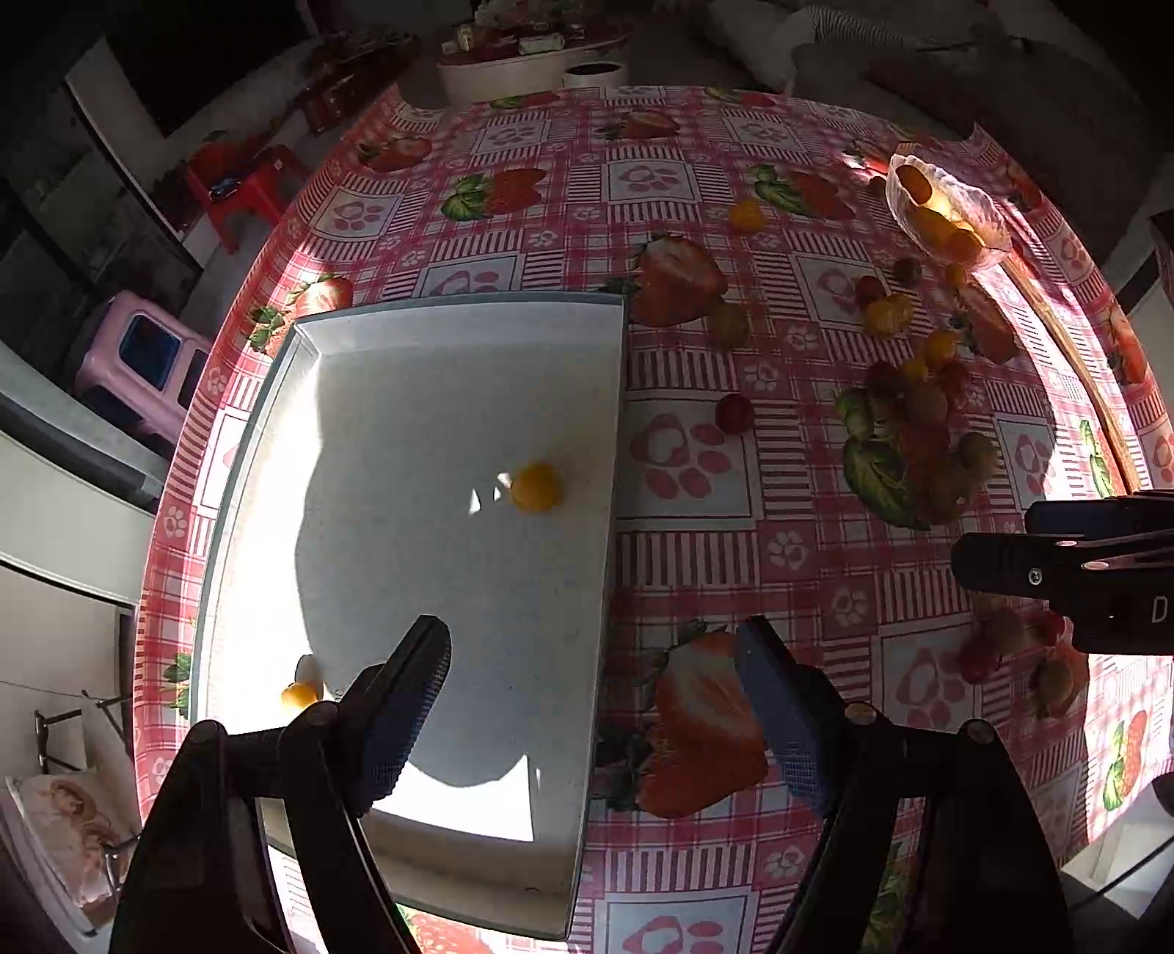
[request] Can you tell how far the white rectangular tray at [382, 346] is from the camera?
[reply] 9.8in, roughly.
[request] Can you tell how far the yellow cherry tomato at [536, 486] is from the camera?
[reply] 7.7in, roughly.
[request] Can you estimate how wide the yellow cherry tomato at [536, 486] actually is?
[reply] I'd put it at 0.9in.
[request] How far is the white rectangular tray at [382, 346] to the yellow cherry tomato at [536, 486]?
[reply] Approximately 5.9in.
